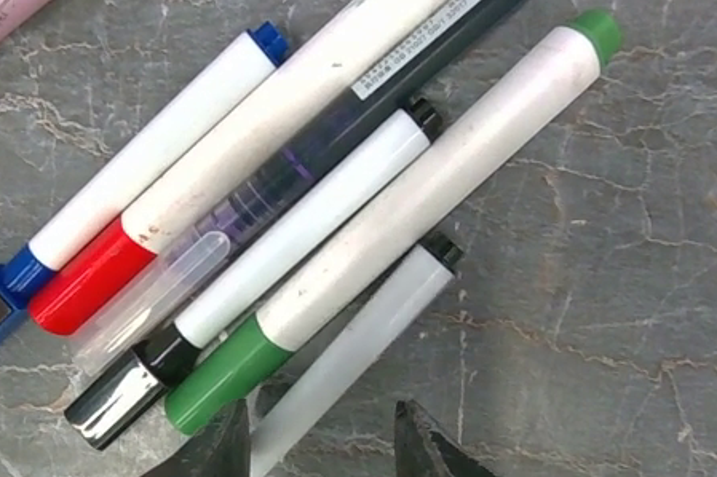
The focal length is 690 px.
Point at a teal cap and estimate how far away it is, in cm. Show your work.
Location: (594, 24)
Endpoints: (582, 11), (616, 51)
Size in pixels = √((616 − 582)² + (51 − 11)²) = 52 px
True size ≈ 1.1 cm
Distance from the camera = focal length × true size / size in pixels = 690 × 1.1 / 52 = 14.6 cm
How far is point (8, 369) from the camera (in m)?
0.167
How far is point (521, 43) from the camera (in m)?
0.143
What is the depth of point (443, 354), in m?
0.156
